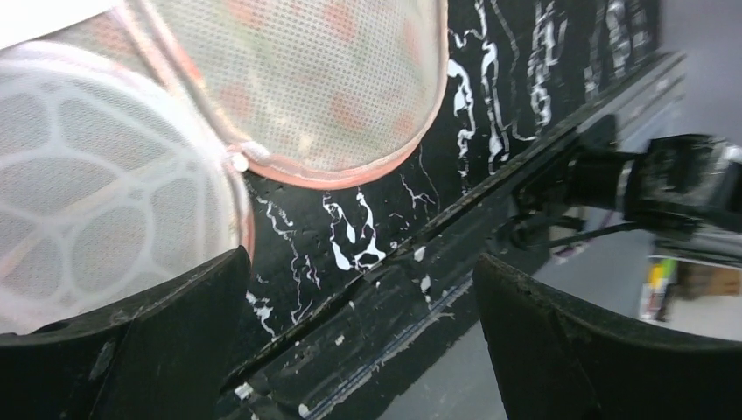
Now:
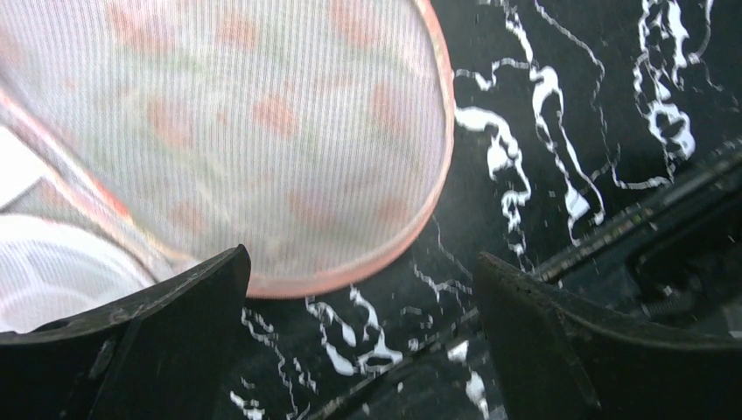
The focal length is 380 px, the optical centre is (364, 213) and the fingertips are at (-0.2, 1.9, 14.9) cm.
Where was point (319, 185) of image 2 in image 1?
[359, 92]
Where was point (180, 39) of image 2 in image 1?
out of view
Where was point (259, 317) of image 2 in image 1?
[282, 212]
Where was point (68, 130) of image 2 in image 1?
out of view
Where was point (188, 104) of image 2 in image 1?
out of view
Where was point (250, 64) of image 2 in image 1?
out of view
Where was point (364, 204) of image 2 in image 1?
[387, 115]
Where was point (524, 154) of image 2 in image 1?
[474, 102]
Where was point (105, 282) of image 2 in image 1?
[153, 149]
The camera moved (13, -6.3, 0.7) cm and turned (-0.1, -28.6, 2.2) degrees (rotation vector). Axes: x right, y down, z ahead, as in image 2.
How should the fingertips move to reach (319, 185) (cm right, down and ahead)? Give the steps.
Same point in image 1: (359, 92)
Lens distortion: small
Without the rotation = (359, 92) rotated by (0.1, 28.6, -2.2) degrees = (559, 72)
Disparity in x = 559 - 319 = 240 px
Pixels from centre = 559 - 364 = 195 px
Depth = (focal length * move right - pixels from centre * move ahead) / disparity = (380 * 13 - 195 * 0.7) / 240 = (4940 - 136.5) / 240 = 4803.5 / 240 = 20.0 cm
Right of the camera = (x - centre x) * depth / focal length = (319 - 364) * 20.0 / 380 = -2.4 cm
Down from the camera = (y - centre y) * depth / focal length = (185 - 213) * 20.0 / 380 = -1.5 cm
Offset = (right, down, depth) - fingertips = (-2.4, -1.5, 20.0) - (-0.2, 1.9, 14.9) = (-2.2, -3.4, 5.1) cm
Between the fingers? no
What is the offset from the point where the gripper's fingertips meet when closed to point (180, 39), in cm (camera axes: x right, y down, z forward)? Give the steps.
Same point in image 1: out of view, so can't triangulate
Depth ~ 18.0 cm
Right of the camera ~ -8.8 cm
Down from the camera ~ -8.4 cm
Offset = (right, down, depth) - fingertips = (-8.8, -8.4, 18.0) - (-0.2, 1.9, 14.9) = (-8.6, -10.3, 3.1) cm
Between the fingers? no
